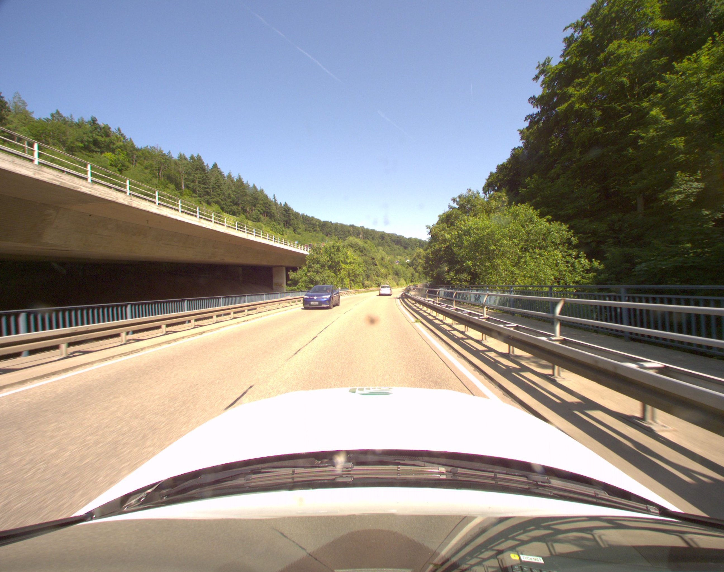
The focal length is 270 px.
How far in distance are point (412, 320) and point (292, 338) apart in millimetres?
5321

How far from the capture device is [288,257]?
61669 mm

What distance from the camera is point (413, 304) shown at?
1889 cm

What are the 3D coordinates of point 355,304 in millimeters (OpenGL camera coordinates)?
(-904, -1532, -20752)

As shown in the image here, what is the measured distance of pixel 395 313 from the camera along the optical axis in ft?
46.5

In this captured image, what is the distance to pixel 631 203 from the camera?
120 feet

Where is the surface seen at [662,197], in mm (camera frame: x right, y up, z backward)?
(18188, 5281, -16700)

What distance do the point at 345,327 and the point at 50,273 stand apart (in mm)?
64020

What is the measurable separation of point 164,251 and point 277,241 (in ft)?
72.5

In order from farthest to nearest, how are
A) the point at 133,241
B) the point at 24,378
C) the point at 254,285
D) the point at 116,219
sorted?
the point at 254,285 > the point at 133,241 > the point at 116,219 > the point at 24,378

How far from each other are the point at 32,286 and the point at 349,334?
2278 inches

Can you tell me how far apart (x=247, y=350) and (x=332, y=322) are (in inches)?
187

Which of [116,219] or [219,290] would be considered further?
[219,290]

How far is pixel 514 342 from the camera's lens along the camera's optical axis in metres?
4.52

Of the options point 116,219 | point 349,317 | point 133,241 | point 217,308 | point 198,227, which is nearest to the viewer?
point 217,308

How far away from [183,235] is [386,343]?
2926cm

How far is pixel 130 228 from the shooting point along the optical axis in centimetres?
2177

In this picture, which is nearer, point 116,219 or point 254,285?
point 116,219

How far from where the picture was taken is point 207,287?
46015mm

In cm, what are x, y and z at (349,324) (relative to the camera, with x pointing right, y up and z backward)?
(-69, -154, -1055)

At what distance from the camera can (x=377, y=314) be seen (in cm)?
1403

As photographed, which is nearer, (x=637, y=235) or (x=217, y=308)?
(x=217, y=308)

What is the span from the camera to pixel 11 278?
136 feet
